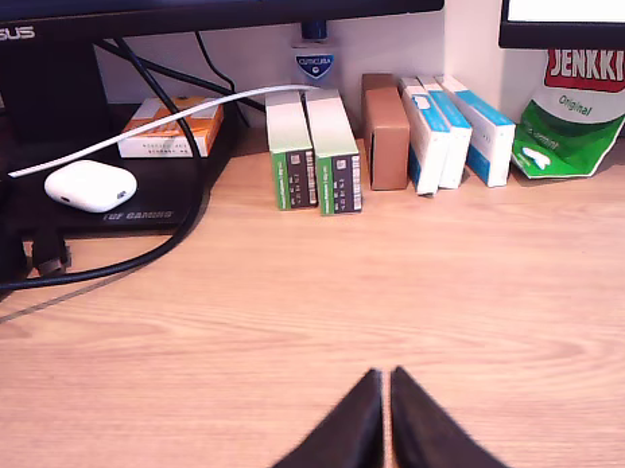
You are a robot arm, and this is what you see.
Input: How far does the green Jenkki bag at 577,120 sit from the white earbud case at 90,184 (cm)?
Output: Looks like 40.2 centimetres.
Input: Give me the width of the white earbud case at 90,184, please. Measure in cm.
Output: About 5.9 centimetres.
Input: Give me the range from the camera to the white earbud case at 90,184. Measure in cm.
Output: 44.0 centimetres or so.
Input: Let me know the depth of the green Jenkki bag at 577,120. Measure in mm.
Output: Its depth is about 540 millimetres.
